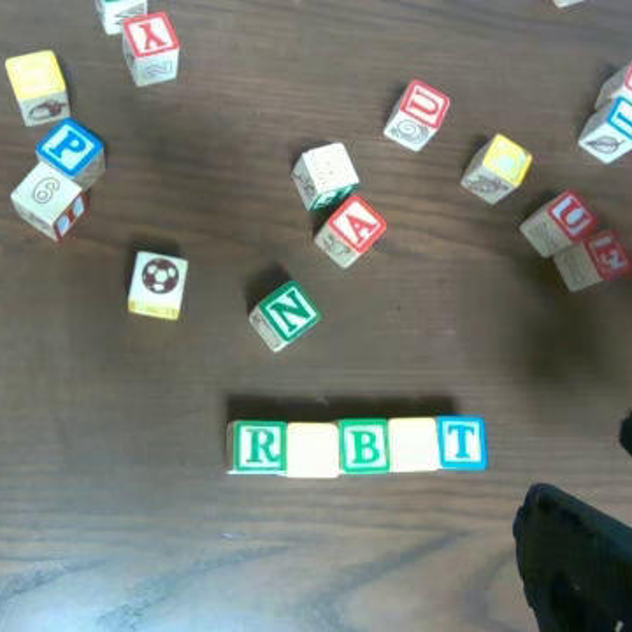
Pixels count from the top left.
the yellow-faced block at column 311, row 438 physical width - 1.2 inches
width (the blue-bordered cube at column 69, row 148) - 1.5 inches
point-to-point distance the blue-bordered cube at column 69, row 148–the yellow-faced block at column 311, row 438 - 8.7 inches
